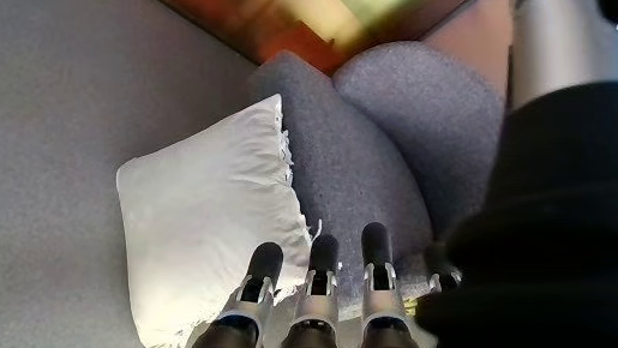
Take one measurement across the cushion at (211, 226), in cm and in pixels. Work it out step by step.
Actual span ~ 34.3 cm
Endpoints: (126, 245), (299, 208)
Apparent span = sqrt((299 - 126)**2 + (245 - 208)**2) = 177 px
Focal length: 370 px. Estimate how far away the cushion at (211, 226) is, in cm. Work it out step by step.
Distance = focal length * actual span / apparent span = 370 * 34.3 / 177 = 71.7 cm
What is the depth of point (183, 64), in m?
1.19
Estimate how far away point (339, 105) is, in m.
1.00
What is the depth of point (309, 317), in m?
0.11
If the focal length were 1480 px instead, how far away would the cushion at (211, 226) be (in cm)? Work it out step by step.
Distance = focal length * actual span / apparent span = 1480 * 34.3 / 177 = 286.8 cm
